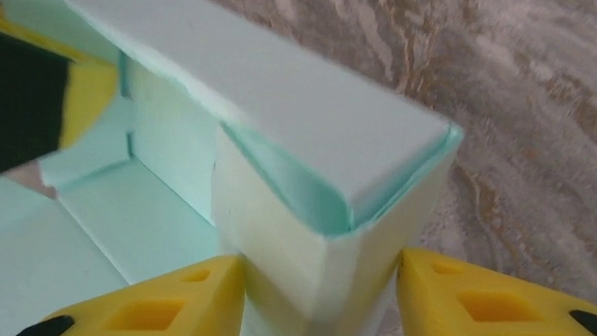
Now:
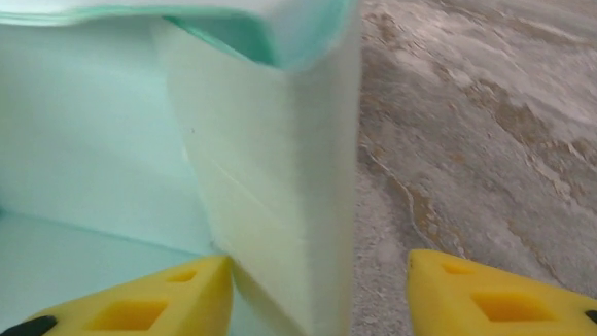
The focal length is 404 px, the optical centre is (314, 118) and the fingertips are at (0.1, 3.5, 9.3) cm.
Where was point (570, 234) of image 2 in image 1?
out of view
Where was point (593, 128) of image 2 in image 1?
out of view
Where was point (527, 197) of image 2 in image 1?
out of view
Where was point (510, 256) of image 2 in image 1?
[571, 258]
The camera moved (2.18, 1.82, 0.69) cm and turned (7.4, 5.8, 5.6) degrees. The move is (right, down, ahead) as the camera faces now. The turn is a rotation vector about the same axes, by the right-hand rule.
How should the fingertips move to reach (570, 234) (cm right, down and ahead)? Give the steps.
Same point in image 1: out of view, so can't triangulate
Depth ≈ 21.7 cm
Right of the camera ≈ 14.0 cm
Down from the camera ≈ 6.3 cm
From the fingertips = (right, down, depth) - fingertips = (14.0, 6.3, 21.7) - (0.1, 3.5, 9.3) = (13.9, 2.8, 12.4) cm
Is that point where the fingertips would close? no
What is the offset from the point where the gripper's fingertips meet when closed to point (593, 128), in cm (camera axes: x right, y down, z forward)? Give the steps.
Same point in image 1: out of view, so can't triangulate
Depth ≈ 25.6 cm
Right of the camera ≈ 17.9 cm
Down from the camera ≈ 0.6 cm
From the fingertips = (right, down, depth) - fingertips = (17.9, 0.6, 25.6) - (0.1, 3.5, 9.3) = (17.8, -2.9, 16.3) cm
Is that point where the fingertips would close? no
